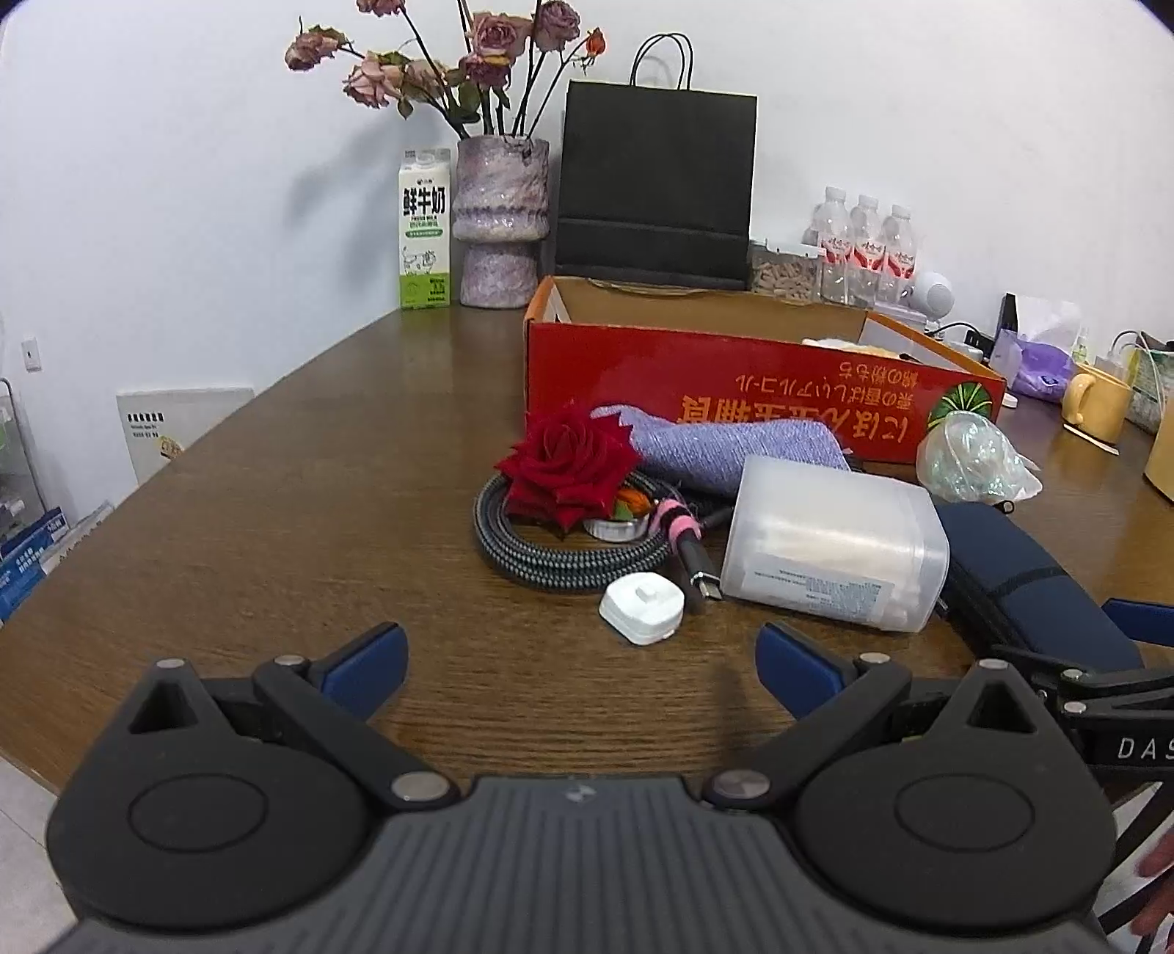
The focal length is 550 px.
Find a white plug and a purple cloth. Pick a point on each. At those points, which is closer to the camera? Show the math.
White plug: at (643, 607), depth ≈ 18.7 cm
Purple cloth: at (734, 448), depth ≈ 23.9 cm
Depths: 18.7 < 23.9
Closer to the camera: white plug
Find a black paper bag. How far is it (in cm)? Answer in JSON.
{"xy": [657, 184], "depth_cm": 63.1}
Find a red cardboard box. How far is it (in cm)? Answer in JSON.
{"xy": [734, 382], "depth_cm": 29.9}
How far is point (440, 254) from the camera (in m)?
0.696
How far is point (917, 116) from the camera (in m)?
0.618
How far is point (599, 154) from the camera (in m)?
0.617
